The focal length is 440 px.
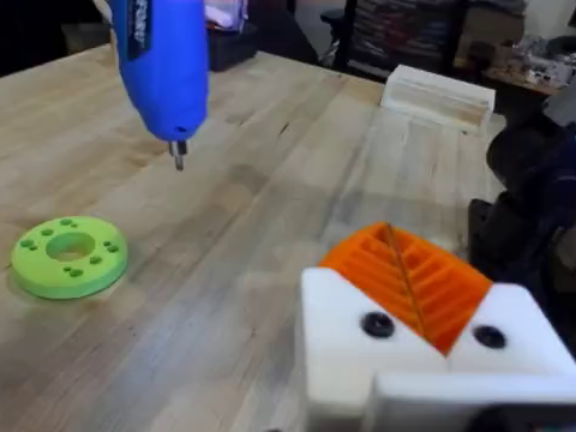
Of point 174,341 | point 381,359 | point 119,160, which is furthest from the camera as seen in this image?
point 119,160

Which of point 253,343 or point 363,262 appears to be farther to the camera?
point 253,343

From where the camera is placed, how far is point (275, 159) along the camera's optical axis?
602 millimetres

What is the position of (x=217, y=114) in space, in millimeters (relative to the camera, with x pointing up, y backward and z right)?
(160, -688, -111)

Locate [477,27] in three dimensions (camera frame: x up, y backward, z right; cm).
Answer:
(79.6, -186.7, 79.6)

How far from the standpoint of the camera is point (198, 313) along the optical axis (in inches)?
14.43

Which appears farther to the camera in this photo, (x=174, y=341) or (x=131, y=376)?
(x=174, y=341)

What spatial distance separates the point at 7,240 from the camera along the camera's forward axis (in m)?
0.40

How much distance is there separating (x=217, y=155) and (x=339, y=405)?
517 millimetres

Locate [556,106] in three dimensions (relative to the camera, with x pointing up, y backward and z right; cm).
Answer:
(10.2, -41.3, 24.9)

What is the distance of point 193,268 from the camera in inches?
16.09

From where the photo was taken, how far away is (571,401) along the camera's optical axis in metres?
0.09

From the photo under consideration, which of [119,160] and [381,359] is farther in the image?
[119,160]

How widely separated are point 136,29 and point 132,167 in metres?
0.34

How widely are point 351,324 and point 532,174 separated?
353mm

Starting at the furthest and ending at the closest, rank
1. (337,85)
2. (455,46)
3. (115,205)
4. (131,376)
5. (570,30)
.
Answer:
(570,30) → (455,46) → (337,85) → (115,205) → (131,376)

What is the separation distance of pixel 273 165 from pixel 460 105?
410 mm

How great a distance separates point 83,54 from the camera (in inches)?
31.84

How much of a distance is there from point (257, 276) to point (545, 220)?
0.27 metres

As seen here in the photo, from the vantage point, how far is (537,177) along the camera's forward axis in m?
0.40

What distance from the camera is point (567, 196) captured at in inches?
15.65

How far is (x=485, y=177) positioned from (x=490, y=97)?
0.751 feet

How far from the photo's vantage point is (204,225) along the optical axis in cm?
46.2
